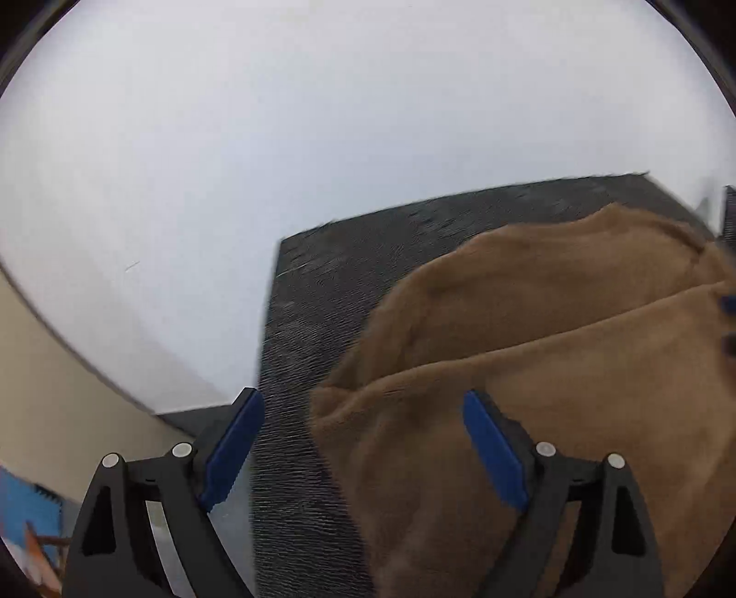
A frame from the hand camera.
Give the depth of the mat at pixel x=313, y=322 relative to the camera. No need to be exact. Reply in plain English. The scene depth at the mat at pixel x=313, y=322 is 249 millimetres.
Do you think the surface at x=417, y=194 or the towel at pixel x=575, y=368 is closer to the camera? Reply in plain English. For the surface at x=417, y=194 versus the towel at pixel x=575, y=368, closer to the camera is the towel at pixel x=575, y=368.
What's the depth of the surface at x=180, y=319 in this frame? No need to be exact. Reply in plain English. The surface at x=180, y=319 lies at roughly 477 millimetres from the camera.
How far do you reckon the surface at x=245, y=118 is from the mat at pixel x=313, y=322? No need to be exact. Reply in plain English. Straight-line distance, the surface at x=245, y=118 to the mat at pixel x=313, y=322: 265 millimetres.
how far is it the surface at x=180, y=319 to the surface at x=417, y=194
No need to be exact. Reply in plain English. The Euclidean distance from the surface at x=180, y=319 to the surface at x=417, y=194 measures 480 millimetres.
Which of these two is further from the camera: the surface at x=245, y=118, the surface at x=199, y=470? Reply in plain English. Between the surface at x=245, y=118 and the surface at x=199, y=470, the more distant from the lens is the surface at x=245, y=118.
